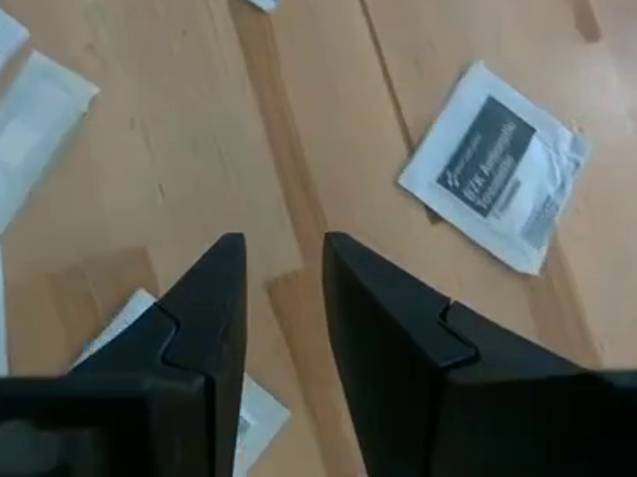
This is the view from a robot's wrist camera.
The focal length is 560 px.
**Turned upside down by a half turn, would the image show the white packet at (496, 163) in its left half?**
yes

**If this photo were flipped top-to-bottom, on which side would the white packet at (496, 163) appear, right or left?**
right

